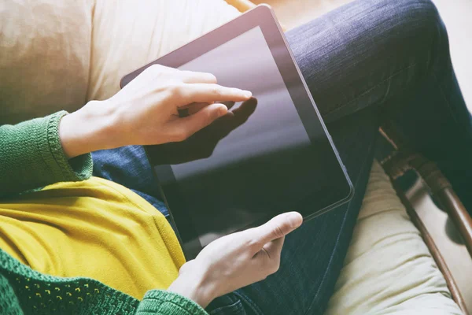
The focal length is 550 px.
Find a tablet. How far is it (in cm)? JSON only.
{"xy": [248, 139], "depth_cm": 62.3}
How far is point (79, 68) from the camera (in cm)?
76.7
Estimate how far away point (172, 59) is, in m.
0.654
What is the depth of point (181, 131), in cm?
61.5
